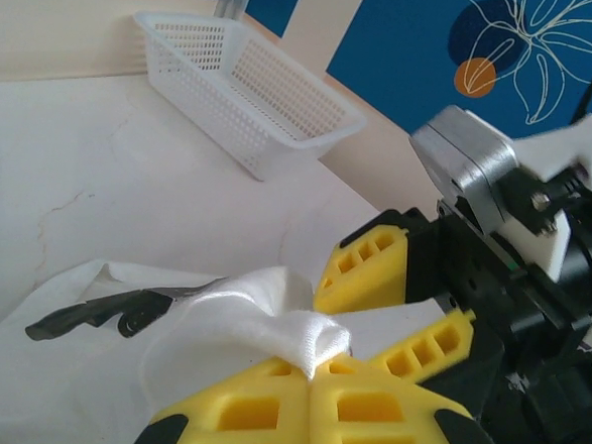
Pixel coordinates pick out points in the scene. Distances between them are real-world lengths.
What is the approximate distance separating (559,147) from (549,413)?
273mm

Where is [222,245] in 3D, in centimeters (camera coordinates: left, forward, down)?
(9.0, 48.8, 2.9)

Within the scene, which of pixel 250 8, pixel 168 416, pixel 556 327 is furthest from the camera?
pixel 250 8

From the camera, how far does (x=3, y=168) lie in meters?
0.428

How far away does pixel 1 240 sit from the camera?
37.0 cm

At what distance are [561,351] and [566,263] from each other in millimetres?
42

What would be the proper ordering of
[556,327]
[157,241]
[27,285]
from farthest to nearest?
[157,241] → [27,285] → [556,327]

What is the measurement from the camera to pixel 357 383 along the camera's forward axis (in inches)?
2.88

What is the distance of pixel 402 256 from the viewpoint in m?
0.211

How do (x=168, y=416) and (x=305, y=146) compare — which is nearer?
(x=168, y=416)

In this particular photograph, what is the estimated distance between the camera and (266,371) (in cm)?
7.9

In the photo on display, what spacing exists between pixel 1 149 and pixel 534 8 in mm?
702

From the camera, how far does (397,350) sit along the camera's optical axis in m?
0.166

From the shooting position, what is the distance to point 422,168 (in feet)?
2.304

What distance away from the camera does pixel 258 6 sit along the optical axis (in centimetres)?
76.3

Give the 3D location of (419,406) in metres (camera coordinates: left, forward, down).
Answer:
(-0.020, 0.065, 0.030)

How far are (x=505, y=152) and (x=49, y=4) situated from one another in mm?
615

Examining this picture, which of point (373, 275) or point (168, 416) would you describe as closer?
point (168, 416)

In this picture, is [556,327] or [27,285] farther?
[27,285]

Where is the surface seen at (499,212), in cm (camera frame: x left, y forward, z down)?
(-8.0, 15.3, -0.4)

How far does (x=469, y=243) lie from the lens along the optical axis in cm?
18.7

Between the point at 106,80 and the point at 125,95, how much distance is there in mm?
43

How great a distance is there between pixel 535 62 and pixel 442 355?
0.573 meters
